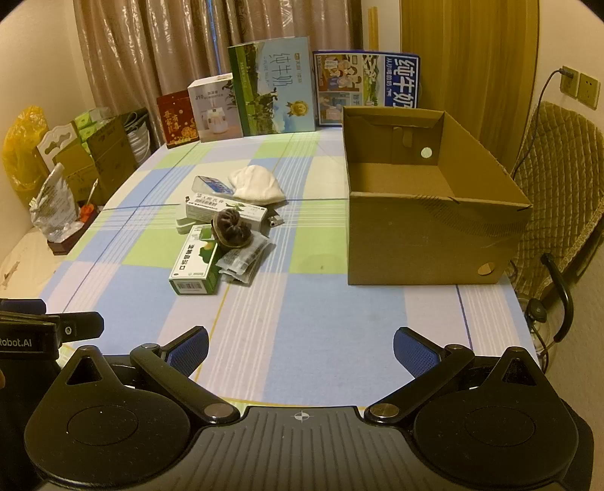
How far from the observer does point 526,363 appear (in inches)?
2.51

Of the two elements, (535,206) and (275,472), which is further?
(535,206)

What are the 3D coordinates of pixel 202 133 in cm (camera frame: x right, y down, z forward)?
(-29.0, -37.2, 73.0)

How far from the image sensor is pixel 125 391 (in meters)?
0.055

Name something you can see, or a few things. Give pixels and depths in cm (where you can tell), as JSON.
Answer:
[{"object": "dark scrunchie", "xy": [230, 229], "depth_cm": 36.6}, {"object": "padded chair", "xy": [559, 196]}, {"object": "green-and-white medicine box", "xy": [196, 264], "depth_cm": 35.4}, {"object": "open cardboard box", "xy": [434, 230], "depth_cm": 27.2}, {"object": "clear plastic case", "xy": [211, 185]}, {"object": "white cloth", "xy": [257, 185], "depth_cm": 47.4}]

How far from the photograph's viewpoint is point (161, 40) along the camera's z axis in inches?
44.61

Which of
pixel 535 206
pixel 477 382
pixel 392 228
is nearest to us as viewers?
pixel 477 382

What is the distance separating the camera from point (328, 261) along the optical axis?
383mm

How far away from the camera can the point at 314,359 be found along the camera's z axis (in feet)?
0.928

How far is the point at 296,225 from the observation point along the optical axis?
445 mm

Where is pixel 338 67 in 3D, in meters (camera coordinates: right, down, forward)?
(0.096, -0.507, 0.609)

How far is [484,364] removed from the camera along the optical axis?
0.244 feet

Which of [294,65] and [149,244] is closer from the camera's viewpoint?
[149,244]

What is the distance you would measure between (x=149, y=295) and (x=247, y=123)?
55.8cm

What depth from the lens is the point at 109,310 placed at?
0.345m

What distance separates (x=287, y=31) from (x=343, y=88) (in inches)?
36.85

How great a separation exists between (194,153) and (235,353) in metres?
0.612

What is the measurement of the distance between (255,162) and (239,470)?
25.29 inches
